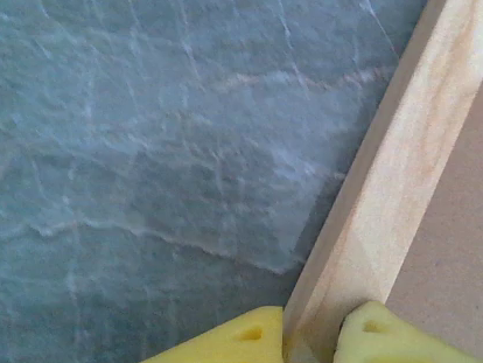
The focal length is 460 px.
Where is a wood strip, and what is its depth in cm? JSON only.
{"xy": [363, 243], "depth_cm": 9.5}
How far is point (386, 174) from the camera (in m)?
0.096
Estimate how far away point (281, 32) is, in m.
0.106
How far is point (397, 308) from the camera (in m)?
0.109
